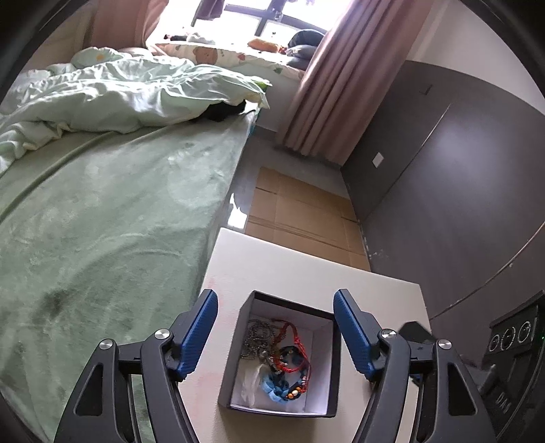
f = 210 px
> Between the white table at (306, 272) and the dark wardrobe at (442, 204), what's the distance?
76.6 centimetres
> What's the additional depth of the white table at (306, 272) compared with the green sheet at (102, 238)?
9.8 centimetres
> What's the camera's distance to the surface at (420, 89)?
79.0 centimetres
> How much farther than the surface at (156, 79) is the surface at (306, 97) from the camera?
58.6 centimetres
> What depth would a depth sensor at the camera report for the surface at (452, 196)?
60.8 centimetres
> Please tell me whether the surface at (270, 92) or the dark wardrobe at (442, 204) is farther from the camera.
the surface at (270, 92)
